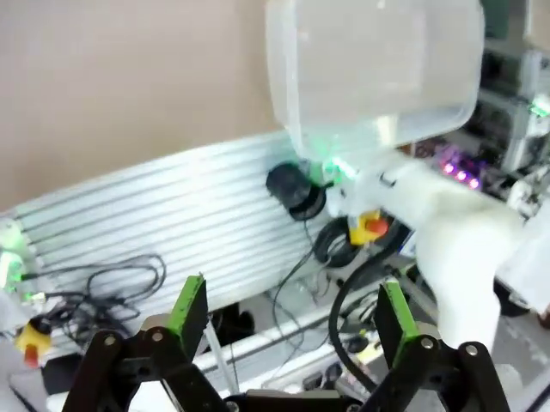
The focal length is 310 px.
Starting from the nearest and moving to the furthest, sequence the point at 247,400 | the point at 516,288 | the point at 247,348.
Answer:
the point at 247,400 < the point at 247,348 < the point at 516,288

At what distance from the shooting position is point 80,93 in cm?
27.4

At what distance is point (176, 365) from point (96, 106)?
31.1 cm

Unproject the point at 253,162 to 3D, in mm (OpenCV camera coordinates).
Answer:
(-41, -92, 596)

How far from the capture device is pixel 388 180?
1.723ft

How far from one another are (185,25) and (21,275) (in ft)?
1.688

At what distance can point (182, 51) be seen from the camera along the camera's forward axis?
30.3 cm

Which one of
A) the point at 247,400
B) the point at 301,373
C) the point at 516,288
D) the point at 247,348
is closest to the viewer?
the point at 247,400

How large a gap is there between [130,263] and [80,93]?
394 mm

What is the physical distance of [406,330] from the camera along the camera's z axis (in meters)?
0.099

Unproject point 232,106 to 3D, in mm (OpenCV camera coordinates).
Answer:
(-52, -128, 365)

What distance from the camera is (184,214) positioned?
583mm

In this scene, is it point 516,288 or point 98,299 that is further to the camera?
point 516,288

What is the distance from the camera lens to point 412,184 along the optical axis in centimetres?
49.0

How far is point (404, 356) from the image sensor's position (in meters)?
0.087

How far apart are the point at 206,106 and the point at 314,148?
0.448 feet

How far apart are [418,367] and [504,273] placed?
64.46 inches

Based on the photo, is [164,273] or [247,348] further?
[247,348]

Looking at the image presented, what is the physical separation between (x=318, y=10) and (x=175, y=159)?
0.335 metres

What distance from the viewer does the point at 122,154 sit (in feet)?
1.097

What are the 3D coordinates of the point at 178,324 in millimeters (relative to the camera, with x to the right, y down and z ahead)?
(-34, 41, 102)

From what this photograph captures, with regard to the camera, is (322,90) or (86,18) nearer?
(86,18)

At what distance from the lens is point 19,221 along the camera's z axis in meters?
0.424
